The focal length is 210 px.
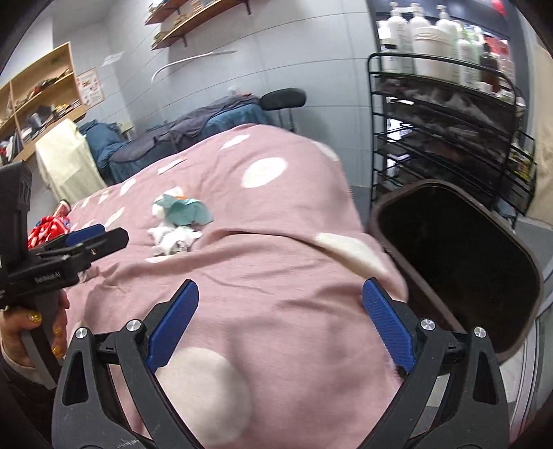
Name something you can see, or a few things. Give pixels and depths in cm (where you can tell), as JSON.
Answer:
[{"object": "black wire rack", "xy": [446, 137]}, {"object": "dark brown trash bin", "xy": [459, 262], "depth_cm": 29.7}]

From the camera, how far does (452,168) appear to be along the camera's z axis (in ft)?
1.421

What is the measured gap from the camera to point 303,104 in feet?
3.637

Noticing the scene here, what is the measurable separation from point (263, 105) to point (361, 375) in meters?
1.417

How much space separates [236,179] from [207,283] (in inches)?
7.63

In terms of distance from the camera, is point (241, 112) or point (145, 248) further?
point (241, 112)

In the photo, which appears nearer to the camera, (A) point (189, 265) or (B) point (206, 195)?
(A) point (189, 265)

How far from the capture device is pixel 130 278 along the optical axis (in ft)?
0.644

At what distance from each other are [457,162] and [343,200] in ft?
1.451

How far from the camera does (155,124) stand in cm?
208.4

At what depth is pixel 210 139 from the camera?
50.2cm

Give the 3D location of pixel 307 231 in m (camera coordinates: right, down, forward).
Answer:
(0.024, 0.007, 0.189)

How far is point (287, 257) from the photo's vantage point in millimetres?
172

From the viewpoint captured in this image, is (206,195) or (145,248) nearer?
(145,248)

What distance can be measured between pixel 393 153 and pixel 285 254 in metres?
0.673

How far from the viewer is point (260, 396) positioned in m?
0.094

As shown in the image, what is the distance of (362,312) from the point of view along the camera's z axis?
6.29 inches

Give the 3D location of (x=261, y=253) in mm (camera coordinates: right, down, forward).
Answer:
(-16, 26, 179)
